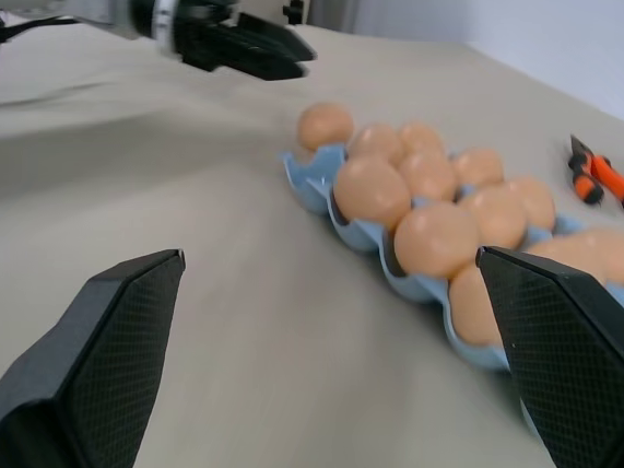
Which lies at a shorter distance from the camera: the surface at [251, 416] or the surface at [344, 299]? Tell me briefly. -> It's the surface at [251, 416].
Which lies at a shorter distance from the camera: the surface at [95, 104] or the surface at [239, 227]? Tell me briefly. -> It's the surface at [239, 227].
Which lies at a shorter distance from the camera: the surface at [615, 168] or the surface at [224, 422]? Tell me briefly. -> It's the surface at [224, 422].
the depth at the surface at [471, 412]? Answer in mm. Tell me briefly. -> About 191 millimeters.
